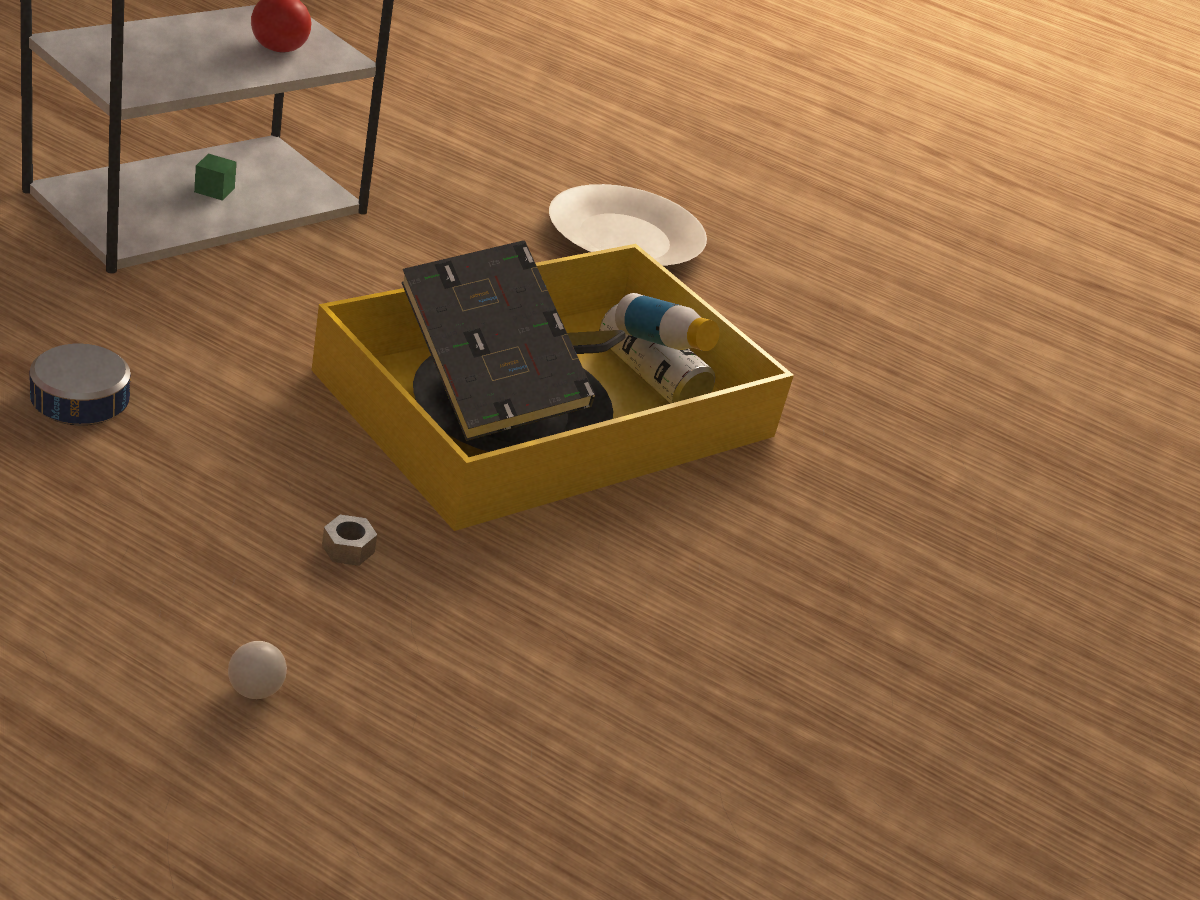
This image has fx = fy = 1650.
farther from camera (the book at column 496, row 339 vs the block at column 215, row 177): The block.
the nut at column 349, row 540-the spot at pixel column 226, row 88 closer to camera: The nut at column 349, row 540.
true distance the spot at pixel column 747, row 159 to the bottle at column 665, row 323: 2 feet.
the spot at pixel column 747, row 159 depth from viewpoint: 7 feet.
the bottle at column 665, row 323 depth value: 5 feet.
